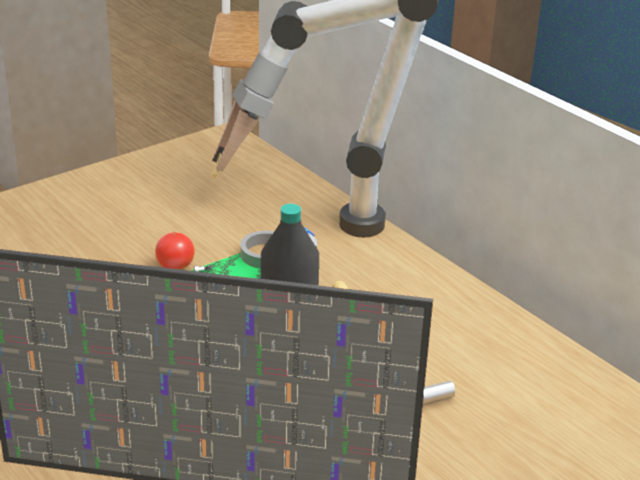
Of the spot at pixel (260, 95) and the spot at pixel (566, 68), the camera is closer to the spot at pixel (260, 95).
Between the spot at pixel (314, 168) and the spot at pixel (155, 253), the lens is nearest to the spot at pixel (155, 253).
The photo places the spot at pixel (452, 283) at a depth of 2.07m.
